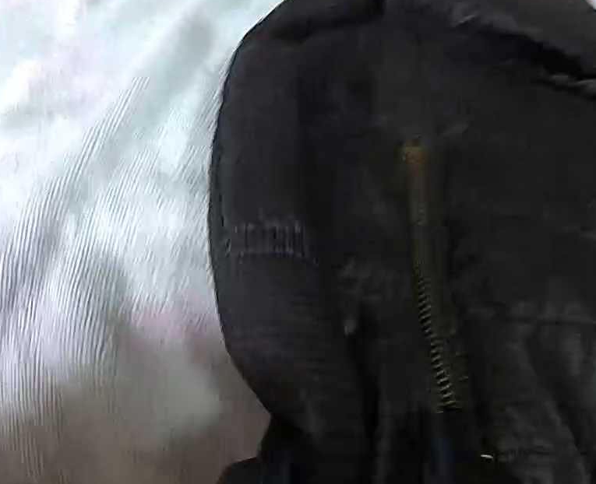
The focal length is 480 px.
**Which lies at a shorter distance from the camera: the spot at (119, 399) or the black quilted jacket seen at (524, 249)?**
The spot at (119, 399)

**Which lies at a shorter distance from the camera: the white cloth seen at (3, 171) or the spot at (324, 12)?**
The white cloth seen at (3, 171)

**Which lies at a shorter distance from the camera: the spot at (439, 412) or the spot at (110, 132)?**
The spot at (439, 412)

